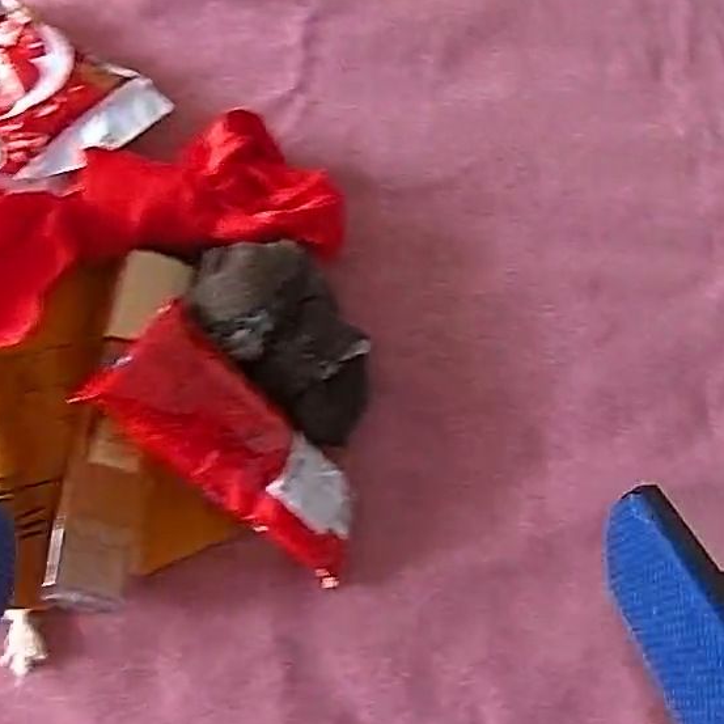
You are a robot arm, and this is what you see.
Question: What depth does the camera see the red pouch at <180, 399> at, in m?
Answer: ~0.239m

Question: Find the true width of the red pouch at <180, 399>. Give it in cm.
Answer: ~3.6cm

